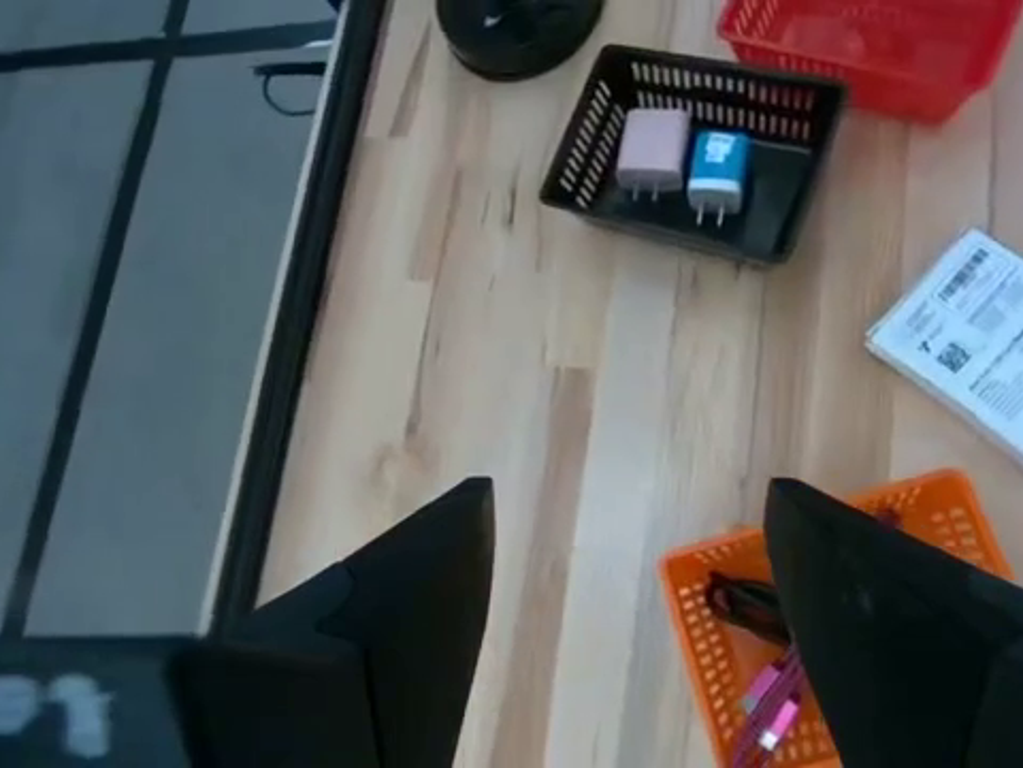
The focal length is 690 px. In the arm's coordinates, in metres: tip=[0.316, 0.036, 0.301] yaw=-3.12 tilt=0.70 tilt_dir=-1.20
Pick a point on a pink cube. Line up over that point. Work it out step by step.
Pink cube: at (646, 148)
Spot straight below the gripper: (744, 578)
Error right in the image ≈ -0.038 m
Error up in the image ≈ 0.263 m
Image right, in the arm's axes = (cos(yaw), sin(yaw)) = (cos(-3.12), sin(-3.12)) = (-1.000, -0.022)
Image up, in the arm's axes = (-sin(yaw), cos(yaw)) = (0.022, -1.000)
Move = error right × image right + error up × image up = -0.038 × (-1.000, -0.022) + 0.263 × (0.022, -1.000) = (0.044, -0.262) m
Goal = tip + move = (0.316, 0.036) + (0.044, -0.262) = (0.360, -0.226) m
Distance to move = √(0.044² + (-0.262)²) = 0.266 m
Lined up before the move (within 0.02 m)? 0.266 ≥ 0.02, so no
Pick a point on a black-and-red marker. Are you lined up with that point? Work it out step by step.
Black-and-red marker: at (742, 604)
Spot straight below the gripper: (744, 578)
Error right in the image ≈ -0.001 m
Error up in the image ≈ -0.015 m
Image right, in the arm's axes = (cos(yaw), sin(yaw)) = (cos(-3.12), sin(-3.12)) = (-1.000, -0.022)
Image up, in the arm's axes = (-sin(yaw), cos(yaw)) = (0.022, -1.000)
Move = error right × image right + error up × image up = -0.001 × (-1.000, -0.022) + (-0.015) × (0.022, -1.000) = (0.001, 0.015) m
Goal = tip + move = (0.316, 0.036) + (0.001, 0.015) = (0.317, 0.051) m
Distance to move = √(0.001² + 0.015²) = 0.015 m
Lined up (within 0.02 m)? 0.015 < 0.02, so yes
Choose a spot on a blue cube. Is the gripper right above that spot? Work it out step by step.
Blue cube: at (715, 173)
Spot straight below the gripper: (744, 578)
Error right in the image ≈ 0.003 m
Error up in the image ≈ 0.234 m
Image right, in the arm's axes = (cos(yaw), sin(yaw)) = (cos(-3.12), sin(-3.12)) = (-1.000, -0.022)
Image up, in the arm's axes = (-sin(yaw), cos(yaw)) = (0.022, -1.000)
Move = error right × image right + error up × image up = 0.003 × (-1.000, -0.022) + 0.234 × (0.022, -1.000) = (0.002, -0.234) m
Goal = tip + move = (0.316, 0.036) + (0.002, -0.234) = (0.318, -0.198) m
Distance to move = √(0.002² + (-0.234)²) = 0.234 m
Lined up (within 0.02 m)? 0.234 ≥ 0.02, so no
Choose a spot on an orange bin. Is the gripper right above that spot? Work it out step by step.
Orange bin: at (930, 513)
Spot straight below the gripper: (744, 578)
Error right in the image ≈ 0.098 m
Error up in the image ≈ 0.030 m
Image right, in the arm's axes = (cos(yaw), sin(yaw)) = (cos(-3.12), sin(-3.12)) = (-1.000, -0.022)
Image up, in the arm's axes = (-sin(yaw), cos(yaw)) = (0.022, -1.000)
Move = error right × image right + error up × image up = 0.098 × (-1.000, -0.022) + 0.030 × (0.022, -1.000) = (-0.097, -0.032) m
Goal = tip + move = (0.316, 0.036) + (-0.097, -0.032) = (0.219, 0.004) m
Distance to move = √((-0.097)² + (-0.032)²) = 0.102 m
Lined up (within 0.02 m)? 0.102 ≥ 0.02, so no
